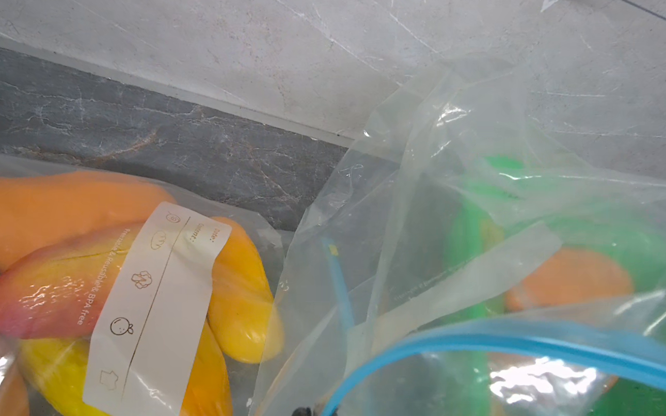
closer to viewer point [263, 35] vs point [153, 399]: Point [153, 399].
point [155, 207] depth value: 0.243 m.
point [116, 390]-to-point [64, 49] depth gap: 0.227 m.
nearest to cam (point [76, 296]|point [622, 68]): Point [76, 296].
